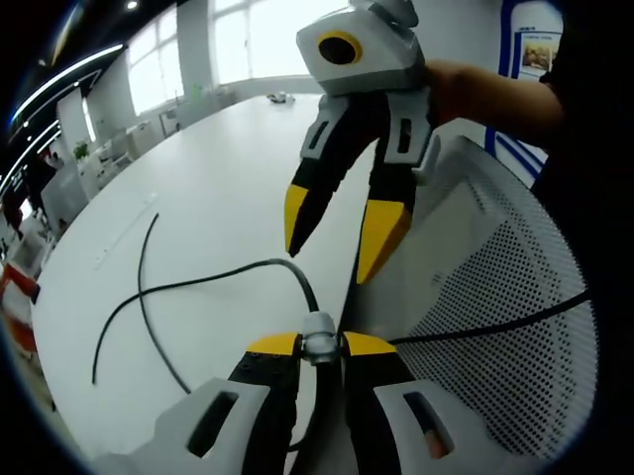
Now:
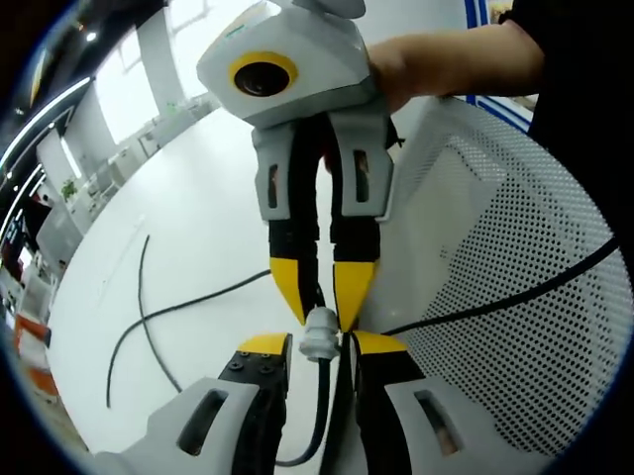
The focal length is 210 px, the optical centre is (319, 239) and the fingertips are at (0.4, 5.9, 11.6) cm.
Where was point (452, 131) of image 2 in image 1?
[467, 172]
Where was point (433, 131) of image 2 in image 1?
[450, 168]
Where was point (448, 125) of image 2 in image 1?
[464, 166]
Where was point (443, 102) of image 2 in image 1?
[466, 146]
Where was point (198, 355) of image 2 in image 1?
[193, 336]
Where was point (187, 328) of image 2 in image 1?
[184, 307]
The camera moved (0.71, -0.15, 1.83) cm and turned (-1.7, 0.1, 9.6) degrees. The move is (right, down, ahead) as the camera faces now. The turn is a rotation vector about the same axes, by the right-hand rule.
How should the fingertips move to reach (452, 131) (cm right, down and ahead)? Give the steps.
Match in image 1: (467, 172)
Lens distortion: large, but it has little effect on this depth
With the camera's turn undone = (467, 172) rotated by (1.7, -0.1, -9.6) degrees = (454, 141)
Shift in y = 141 - 131 = 10 px
Pixels from centre = 141 - 239 = -98 px
Depth = (focal length * move down - pixels from centre * move ahead) / shift = (210 * (-0.15) - (-98) * 1.83) / 10 = (-31.5 - (-179.34)) / 10 = 147.84 / 10 = 14.8 cm
Right of the camera ~ 12.5 cm
Down from the camera ~ -10.2 cm
Offset = (right, down, depth) - fingertips = (12.5, -10.2, 14.8) - (0.4, 5.9, 11.6) = (12.1, -16.1, 3.2) cm
Between the fingers? no
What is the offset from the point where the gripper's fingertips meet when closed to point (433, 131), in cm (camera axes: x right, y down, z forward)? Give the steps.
Match in image 1: (450, 168)
Lens distortion: too large to triangulate
Estimated depth ~ 16.0 cm
Right of the camera ~ 11.0 cm
Down from the camera ~ -10.5 cm
Offset = (right, down, depth) - fingertips = (11.0, -10.5, 16.0) - (0.4, 5.9, 11.6) = (10.6, -16.4, 4.4) cm
Between the fingers? no
